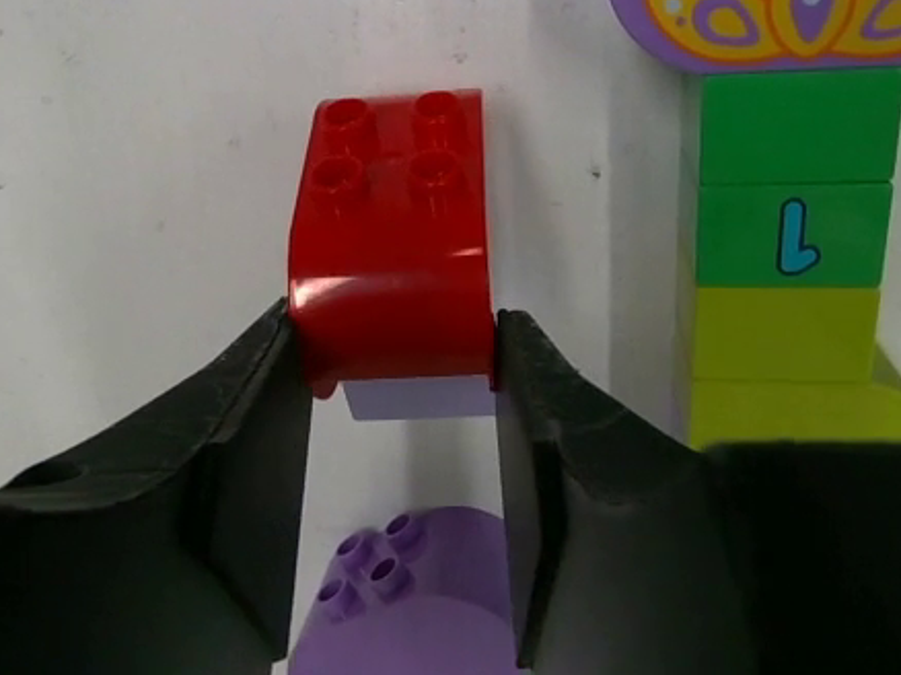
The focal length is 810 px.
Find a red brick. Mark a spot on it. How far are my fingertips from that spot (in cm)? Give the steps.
Where the fingertips would meet: pixel (402, 321), depth: about 14.9 cm
Red brick: pixel (391, 225), depth: about 13.2 cm
Ahead = object depth - fingertip depth = 13.2 - 14.9 = -1.7 cm
Right of the fingertips: about -0.1 cm
Down from the fingertips: about -1.8 cm
Straight-line distance = sqrt(ahead^2 + right^2 + down^2) = sqrt((-1.7)^2 + (-0.1)^2 + (-1.8)^2) = 2.5 cm
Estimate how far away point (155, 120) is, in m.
0.188
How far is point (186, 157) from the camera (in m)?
0.190
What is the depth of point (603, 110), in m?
0.169
